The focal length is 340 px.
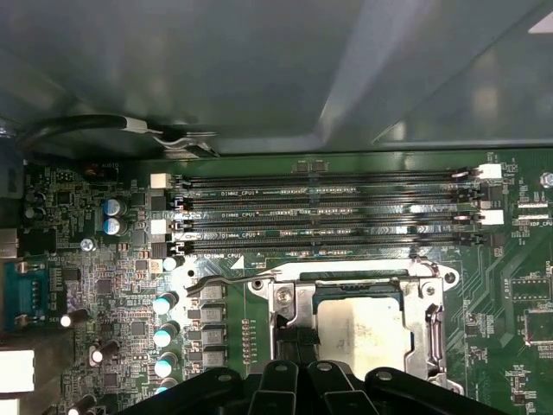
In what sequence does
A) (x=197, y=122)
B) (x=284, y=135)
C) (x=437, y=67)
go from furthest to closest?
1. (x=284, y=135)
2. (x=197, y=122)
3. (x=437, y=67)

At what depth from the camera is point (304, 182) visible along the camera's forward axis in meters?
0.169

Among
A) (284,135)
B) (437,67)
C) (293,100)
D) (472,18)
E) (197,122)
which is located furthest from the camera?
(284,135)

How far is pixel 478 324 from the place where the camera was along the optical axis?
0.554 ft

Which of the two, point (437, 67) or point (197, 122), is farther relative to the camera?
point (197, 122)

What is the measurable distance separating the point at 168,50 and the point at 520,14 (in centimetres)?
7.2

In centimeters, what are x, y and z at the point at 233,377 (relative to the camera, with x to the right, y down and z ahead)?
(-1.4, 5.3, 10.9)

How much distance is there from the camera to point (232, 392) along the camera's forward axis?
0.341ft

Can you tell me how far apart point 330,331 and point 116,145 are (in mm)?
127

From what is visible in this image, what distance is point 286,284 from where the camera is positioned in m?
0.164

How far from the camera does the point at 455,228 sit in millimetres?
167

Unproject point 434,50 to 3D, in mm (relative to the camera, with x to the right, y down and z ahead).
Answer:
(35, -36, 75)

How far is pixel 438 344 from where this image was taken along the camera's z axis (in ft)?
0.531

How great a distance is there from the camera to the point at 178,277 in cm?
16.9

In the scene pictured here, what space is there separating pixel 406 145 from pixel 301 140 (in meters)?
0.052

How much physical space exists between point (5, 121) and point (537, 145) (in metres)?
0.228

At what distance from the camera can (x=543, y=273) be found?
6.69 inches

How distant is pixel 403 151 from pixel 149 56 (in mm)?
130

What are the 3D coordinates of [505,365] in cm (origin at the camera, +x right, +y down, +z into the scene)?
(11.4, 7.7, 16.8)

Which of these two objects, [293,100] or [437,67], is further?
[293,100]

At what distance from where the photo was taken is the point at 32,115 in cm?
10.8

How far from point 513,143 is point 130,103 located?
0.174 m

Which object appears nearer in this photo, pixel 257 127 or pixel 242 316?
pixel 257 127
